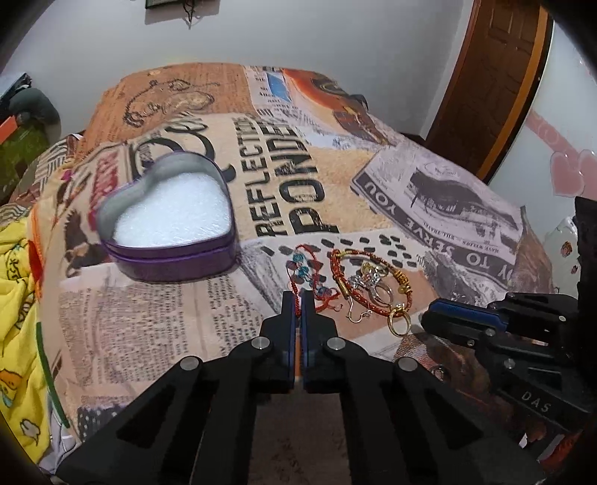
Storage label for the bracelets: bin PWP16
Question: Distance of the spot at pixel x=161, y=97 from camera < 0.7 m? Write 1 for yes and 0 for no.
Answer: 1

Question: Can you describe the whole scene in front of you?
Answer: A surface covered with a newspaper-print cloth holds some red and gold jewellery and an open purple tin with something white inside. My black gripper is at the bottom, with more black equipment on the right. Behind are a pale wall and a brown door, and there is yellow patterned fabric on the left.

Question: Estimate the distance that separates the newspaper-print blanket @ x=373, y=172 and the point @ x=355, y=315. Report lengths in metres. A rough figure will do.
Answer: 0.17 m

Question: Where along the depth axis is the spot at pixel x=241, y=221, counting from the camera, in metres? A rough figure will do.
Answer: 0.17 m

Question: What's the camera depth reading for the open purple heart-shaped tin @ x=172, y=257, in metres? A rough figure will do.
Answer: 0.11 m

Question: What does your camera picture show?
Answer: It shows my gripper reaching over a newspaper-print cloth toward a small pile of jewellery, with an open purple tin nearby.

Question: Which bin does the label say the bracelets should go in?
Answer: The bracelets should go in bin PWP16.

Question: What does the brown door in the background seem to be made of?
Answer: It seems to be made of wood.

